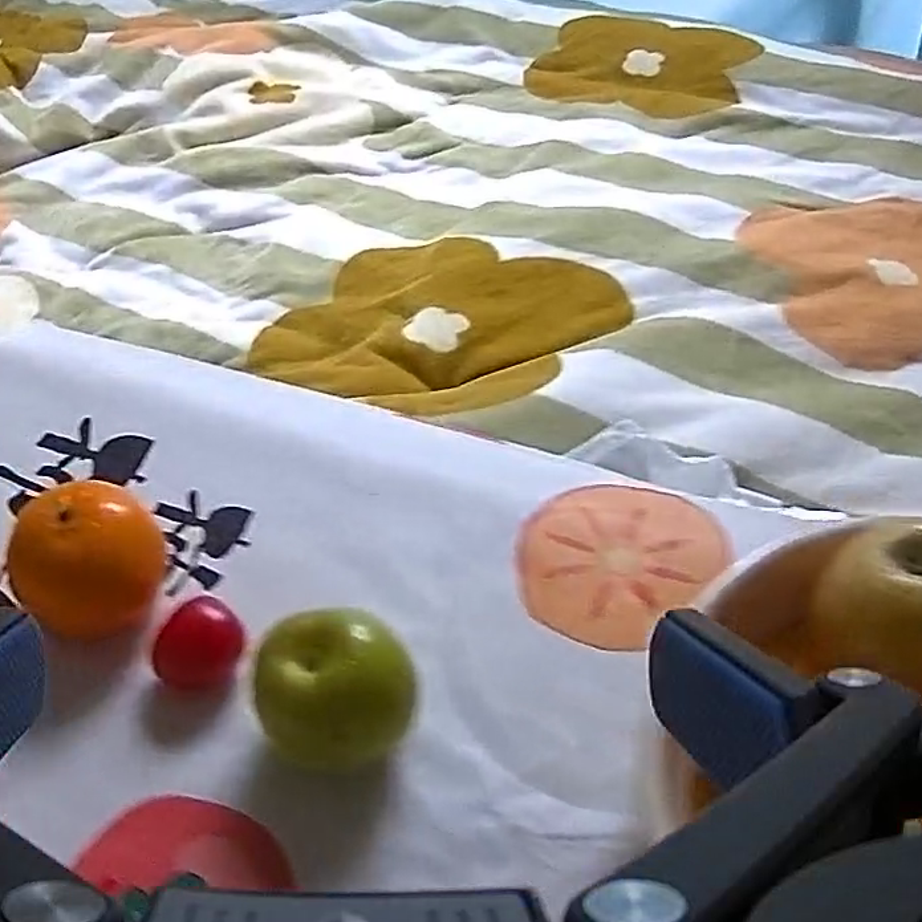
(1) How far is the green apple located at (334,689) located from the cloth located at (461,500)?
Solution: About 13.1cm, straight-line.
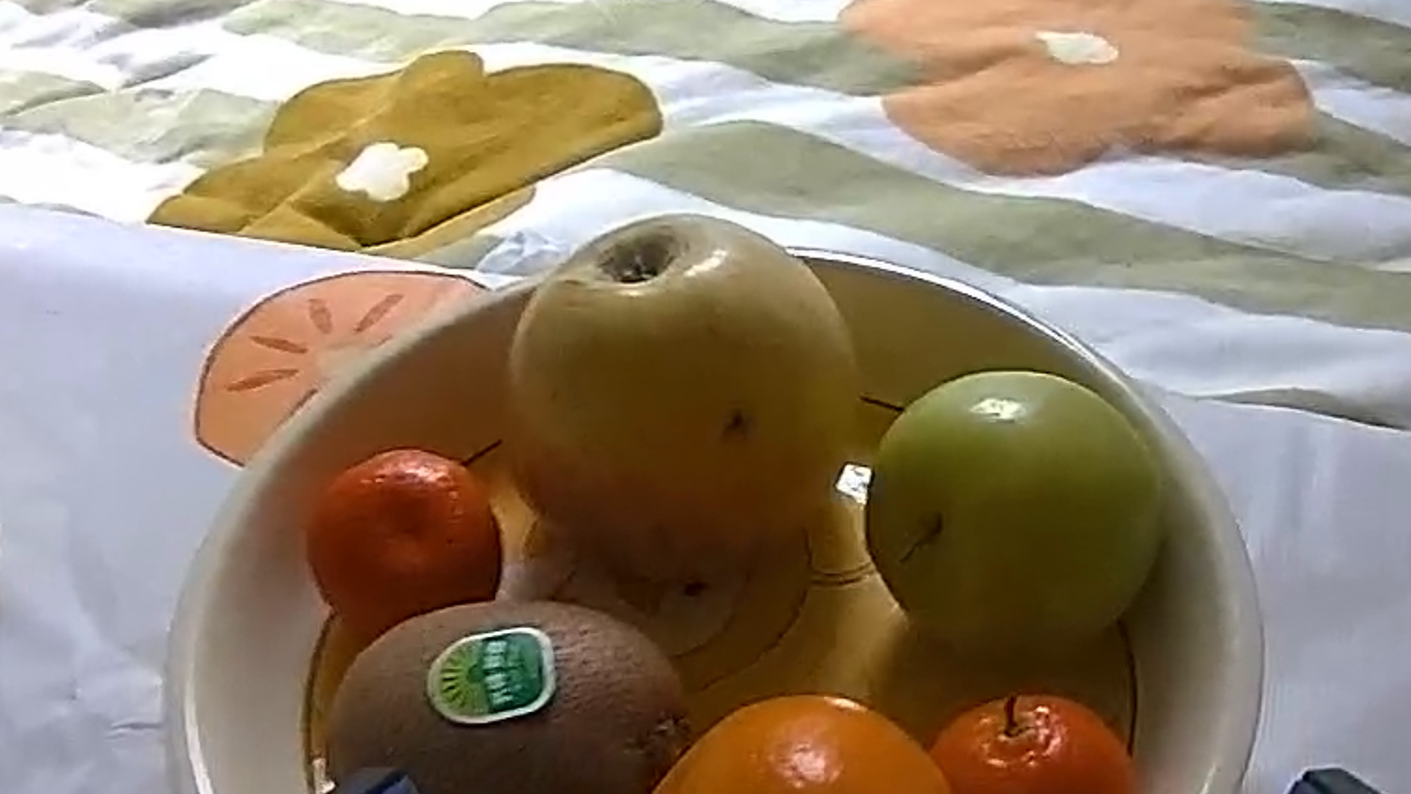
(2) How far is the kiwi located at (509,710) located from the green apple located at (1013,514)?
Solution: About 9.3cm, straight-line.
